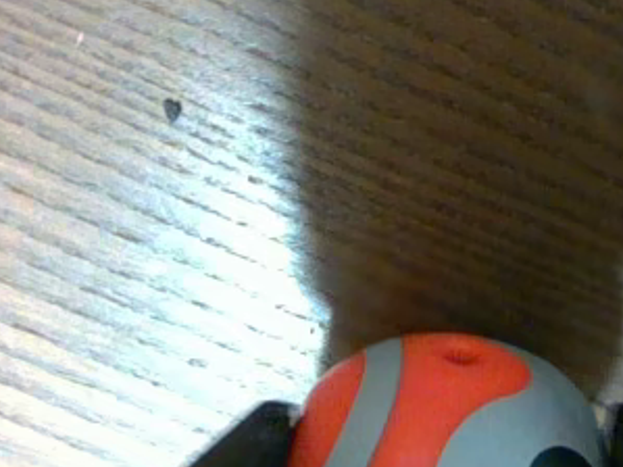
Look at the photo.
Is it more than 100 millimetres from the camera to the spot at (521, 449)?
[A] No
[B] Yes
A
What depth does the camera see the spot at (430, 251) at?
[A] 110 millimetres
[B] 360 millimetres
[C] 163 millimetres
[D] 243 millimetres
A
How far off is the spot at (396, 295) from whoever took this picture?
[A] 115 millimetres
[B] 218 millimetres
A
